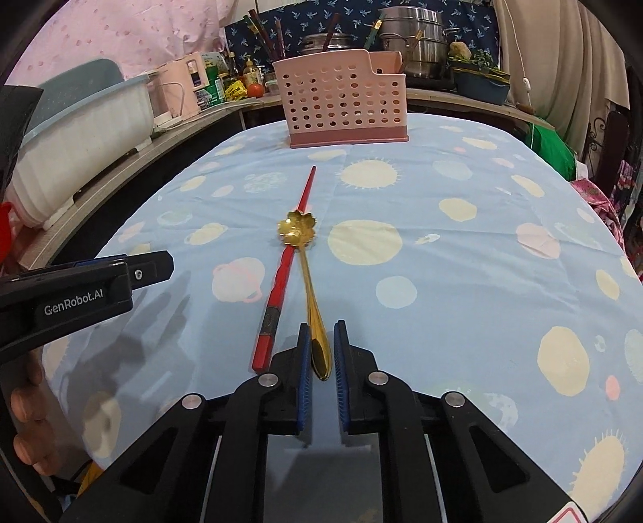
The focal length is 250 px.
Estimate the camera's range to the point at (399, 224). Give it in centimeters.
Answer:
Roughly 18.5 centimeters.
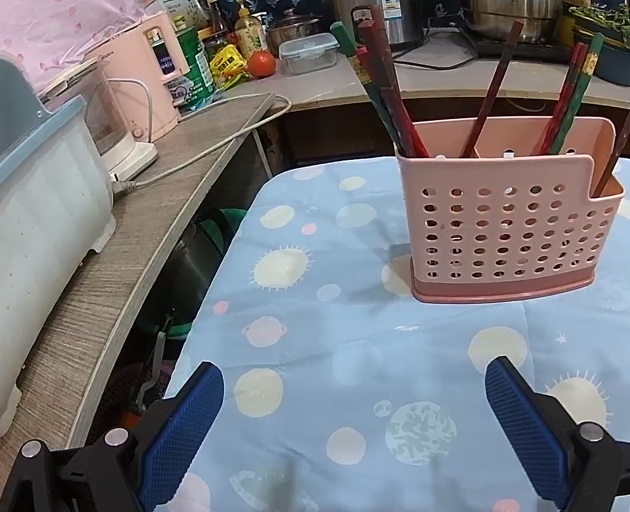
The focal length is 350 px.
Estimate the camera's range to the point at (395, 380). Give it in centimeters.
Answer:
Roughly 25.7 centimeters.
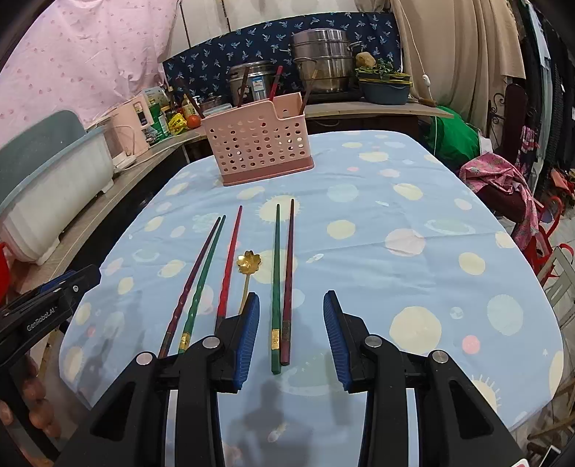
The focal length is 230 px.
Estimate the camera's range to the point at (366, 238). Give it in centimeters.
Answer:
Roughly 25.3 centimeters.
